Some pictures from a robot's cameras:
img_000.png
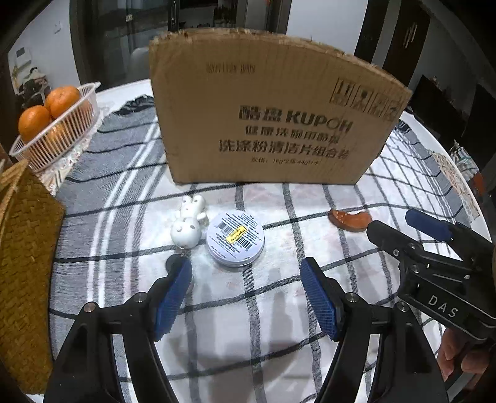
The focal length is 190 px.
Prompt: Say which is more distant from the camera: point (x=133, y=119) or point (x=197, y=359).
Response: Point (x=133, y=119).

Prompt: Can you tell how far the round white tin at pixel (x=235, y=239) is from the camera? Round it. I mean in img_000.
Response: 15 centimetres.

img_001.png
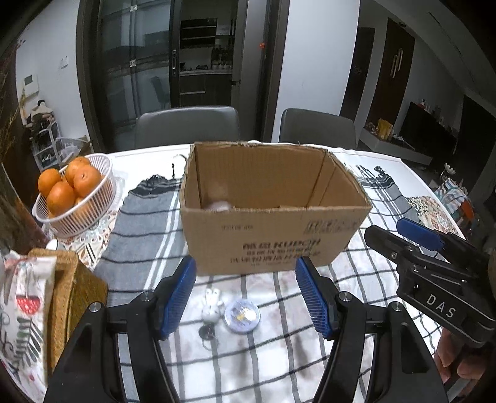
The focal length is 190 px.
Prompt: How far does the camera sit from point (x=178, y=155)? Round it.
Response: 53 centimetres.

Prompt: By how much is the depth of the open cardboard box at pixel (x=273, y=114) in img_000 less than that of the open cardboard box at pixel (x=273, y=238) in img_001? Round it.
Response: 8 centimetres.

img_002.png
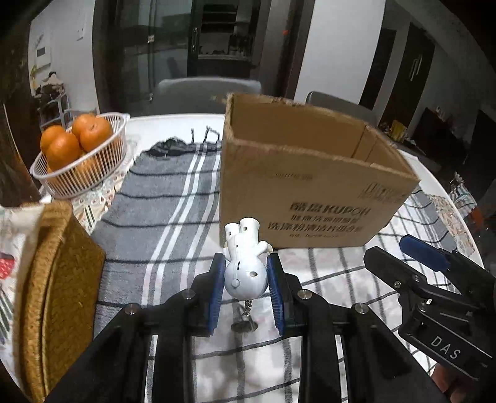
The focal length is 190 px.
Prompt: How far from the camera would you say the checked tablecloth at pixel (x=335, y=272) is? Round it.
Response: 23 centimetres.

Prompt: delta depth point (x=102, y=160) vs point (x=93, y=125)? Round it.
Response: 4 centimetres.

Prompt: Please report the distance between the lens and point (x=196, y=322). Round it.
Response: 7 centimetres.

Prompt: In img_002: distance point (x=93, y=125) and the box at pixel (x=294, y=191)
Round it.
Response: 34 centimetres.

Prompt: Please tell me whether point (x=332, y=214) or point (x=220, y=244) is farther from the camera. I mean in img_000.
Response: Point (x=332, y=214).

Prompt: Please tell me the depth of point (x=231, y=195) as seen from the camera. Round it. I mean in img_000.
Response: 20 centimetres.

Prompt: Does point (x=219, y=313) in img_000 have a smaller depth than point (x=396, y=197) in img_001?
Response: Yep.

